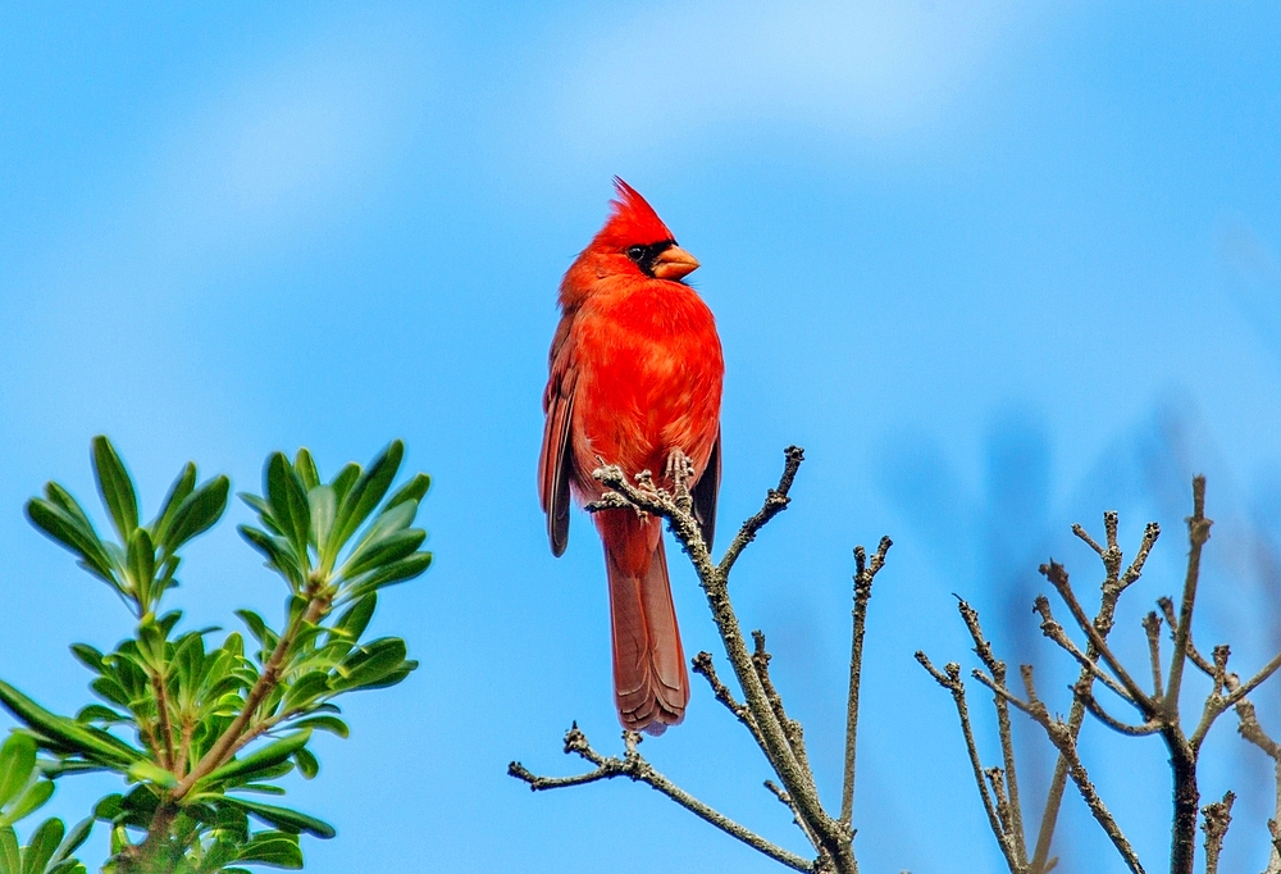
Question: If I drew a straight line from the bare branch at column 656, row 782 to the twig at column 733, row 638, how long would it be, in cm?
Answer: Looks like 6.5 centimetres.

